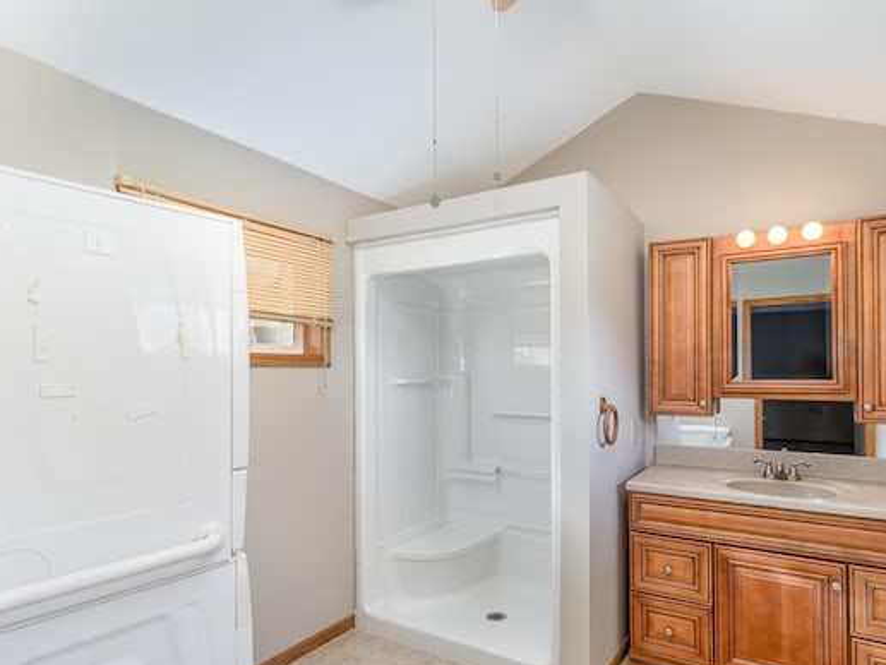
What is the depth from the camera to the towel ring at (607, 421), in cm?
238.3
